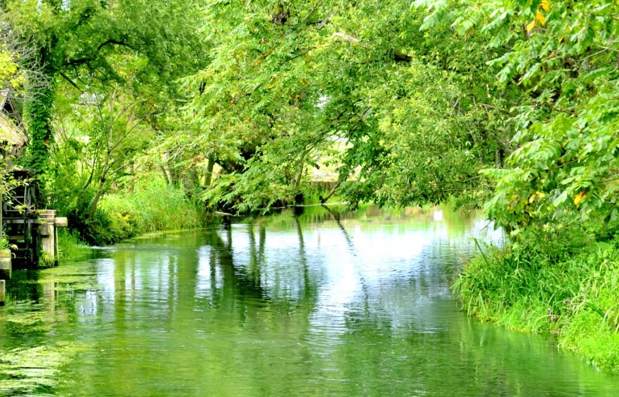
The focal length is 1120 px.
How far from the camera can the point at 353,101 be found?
72.7ft

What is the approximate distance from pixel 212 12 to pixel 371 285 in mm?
8170

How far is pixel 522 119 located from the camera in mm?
13341

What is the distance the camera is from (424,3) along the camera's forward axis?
45.9 feet

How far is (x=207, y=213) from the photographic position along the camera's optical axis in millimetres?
44885

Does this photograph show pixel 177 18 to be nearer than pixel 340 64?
No

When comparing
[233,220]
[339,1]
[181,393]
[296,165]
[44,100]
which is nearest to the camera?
[181,393]

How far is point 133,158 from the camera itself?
34.6m

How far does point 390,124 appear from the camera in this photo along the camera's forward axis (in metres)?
19.6

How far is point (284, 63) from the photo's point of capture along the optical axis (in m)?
20.2

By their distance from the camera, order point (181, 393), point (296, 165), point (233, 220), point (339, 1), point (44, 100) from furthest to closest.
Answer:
point (233, 220)
point (44, 100)
point (296, 165)
point (339, 1)
point (181, 393)

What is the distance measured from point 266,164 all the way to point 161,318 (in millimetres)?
4896

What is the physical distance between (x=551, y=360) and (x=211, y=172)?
1207 inches

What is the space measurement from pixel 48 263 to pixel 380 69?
12661mm

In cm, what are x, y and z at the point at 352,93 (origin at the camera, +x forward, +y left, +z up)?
(2168, -81, 200)

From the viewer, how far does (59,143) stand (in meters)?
39.1

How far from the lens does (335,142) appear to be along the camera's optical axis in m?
27.3

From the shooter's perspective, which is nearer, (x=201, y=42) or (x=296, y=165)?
(x=296, y=165)

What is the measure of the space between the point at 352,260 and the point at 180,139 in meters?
8.91

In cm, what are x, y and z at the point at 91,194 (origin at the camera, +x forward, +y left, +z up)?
(3536, 694, 15)

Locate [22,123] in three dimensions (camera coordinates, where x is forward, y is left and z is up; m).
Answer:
(26.21, 6.77, 1.78)

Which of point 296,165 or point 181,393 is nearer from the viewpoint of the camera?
point 181,393

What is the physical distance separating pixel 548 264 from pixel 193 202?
26208mm
